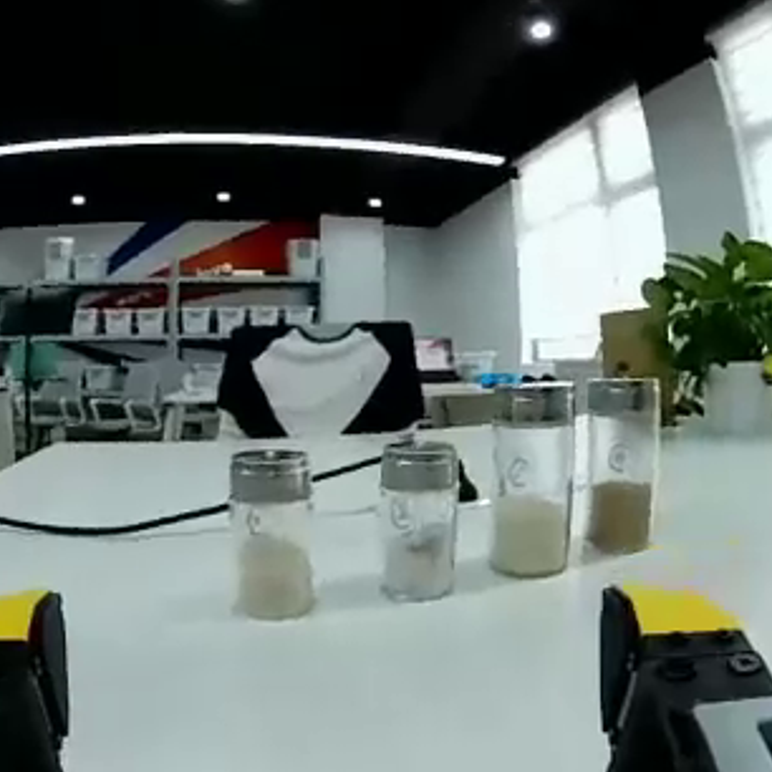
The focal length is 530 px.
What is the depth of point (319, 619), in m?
0.266
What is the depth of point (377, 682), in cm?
20.1
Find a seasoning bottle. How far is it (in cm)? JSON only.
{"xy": [266, 475], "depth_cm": 26.5}
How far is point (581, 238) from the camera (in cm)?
349.4
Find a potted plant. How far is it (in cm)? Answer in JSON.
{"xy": [732, 316], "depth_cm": 75.1}
